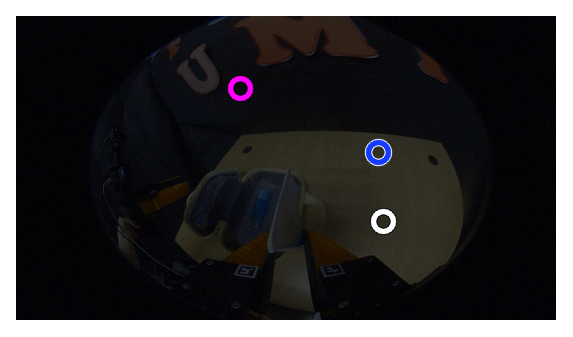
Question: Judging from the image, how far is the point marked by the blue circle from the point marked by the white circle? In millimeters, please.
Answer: ~290 millimeters

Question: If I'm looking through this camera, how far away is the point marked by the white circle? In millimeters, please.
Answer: ~272 millimeters

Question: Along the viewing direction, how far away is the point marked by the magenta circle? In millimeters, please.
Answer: ~432 millimeters

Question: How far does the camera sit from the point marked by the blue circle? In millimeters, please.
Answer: ~421 millimeters

